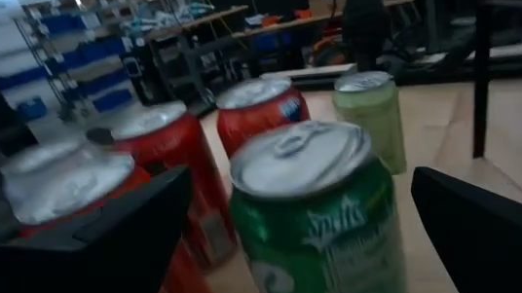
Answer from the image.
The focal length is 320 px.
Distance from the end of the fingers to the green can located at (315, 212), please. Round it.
1 centimeter, roughly.

